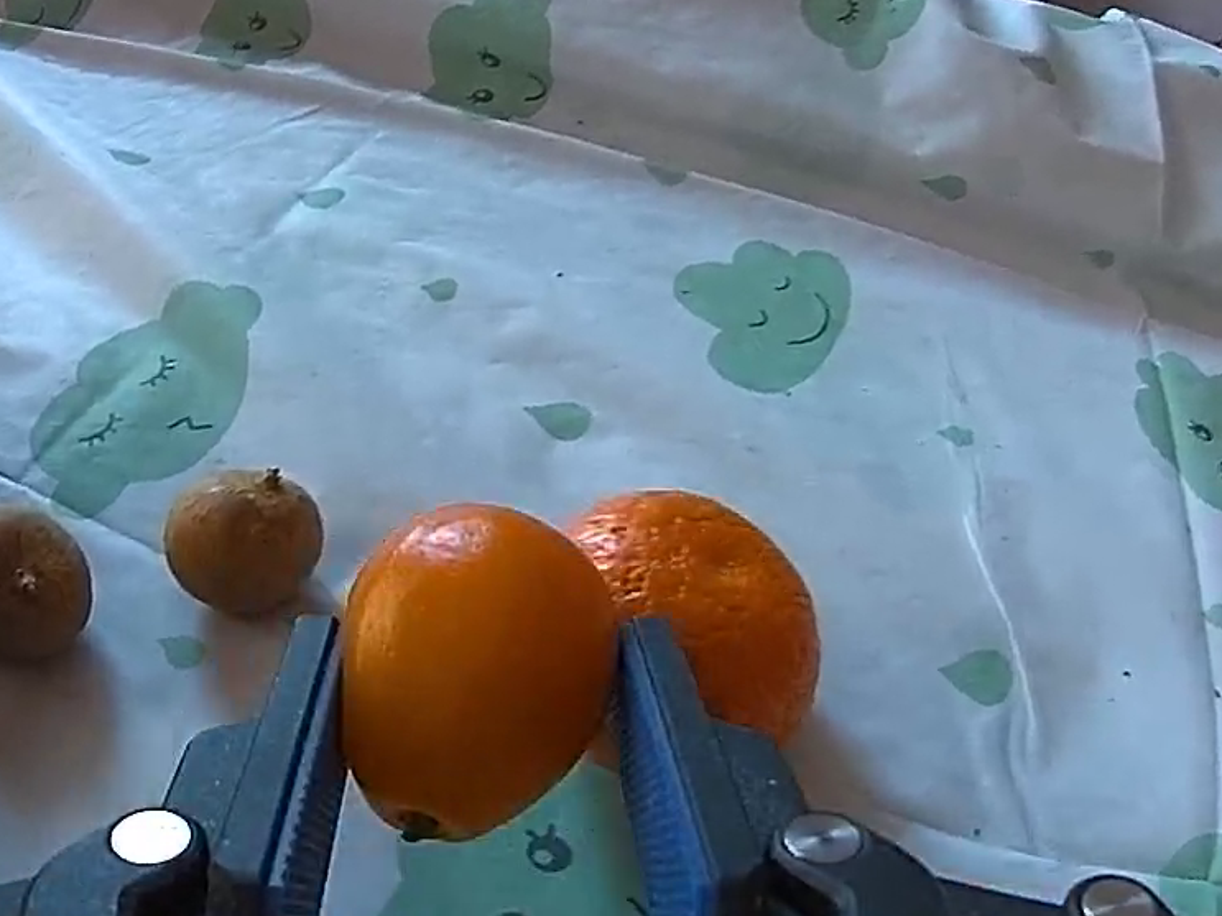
Would pulling the small brown fruit at column 10, row 574 toward the orange at column 476, row 619 mean dragging it to the left in the image?
(A) no
(B) yes
Answer:
A
If air were blown at the small brown fruit at column 10, row 574 from the photo's middle outward, which way would the small brown fruit at column 10, row 574 be pushed, right or left?
(A) right
(B) left
Answer:
B
